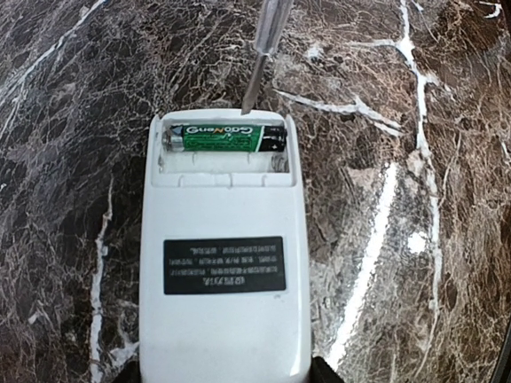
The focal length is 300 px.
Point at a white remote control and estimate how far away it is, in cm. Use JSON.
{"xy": [225, 310], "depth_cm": 8.7}
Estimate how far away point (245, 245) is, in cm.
9.3
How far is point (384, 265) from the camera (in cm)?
12.9
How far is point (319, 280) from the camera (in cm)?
13.1
